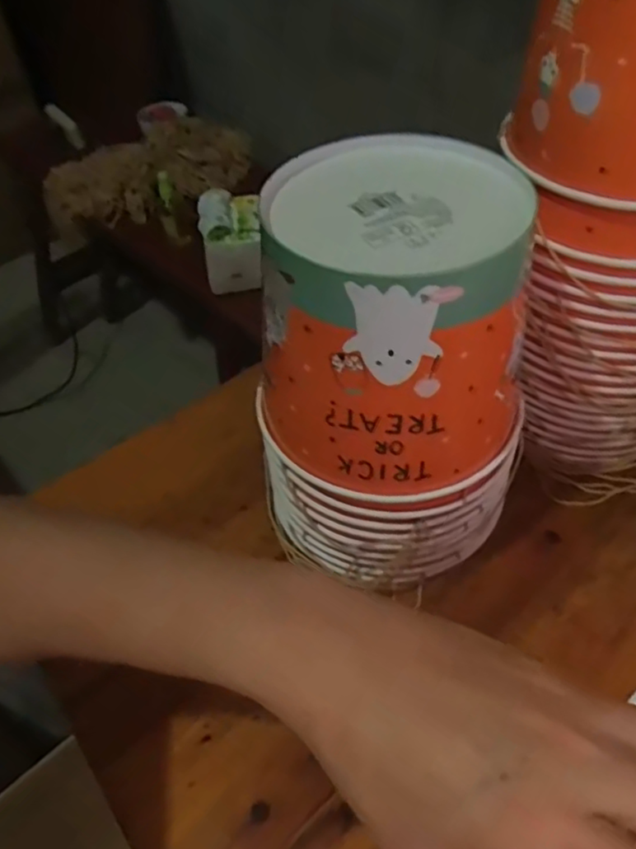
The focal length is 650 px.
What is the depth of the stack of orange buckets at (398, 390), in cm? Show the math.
Edges: (398, 133), (392, 592)
Physical span ≈ 26.9 cm
Span in the image = √((398 − 392)² + (592 − 133)²) = 459 px
Distance from the camera = focal length × physical span / span in the image = 650 × 26.9 / 459 = 38.1 cm
